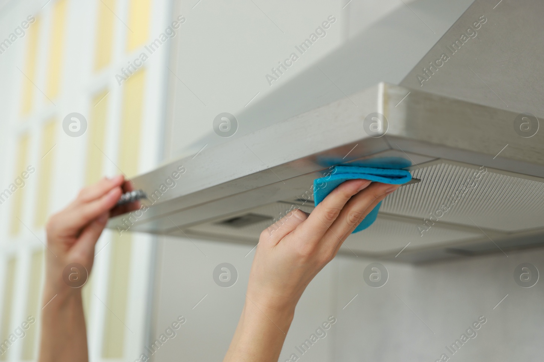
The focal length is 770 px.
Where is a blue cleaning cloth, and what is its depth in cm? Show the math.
Pixel: (354, 175)
Opposite edges: (313, 189), (411, 178)
Span in pixels = √((411 - 313)² + (189 - 178)²) = 99 px
Physical span ≈ 11.5 cm
Distance from the camera = focal length × physical span / span in pixels = 770 × 11.5 / 99 = 89.4 cm
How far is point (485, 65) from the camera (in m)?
0.960
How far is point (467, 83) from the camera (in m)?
0.925
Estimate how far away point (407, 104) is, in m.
0.800
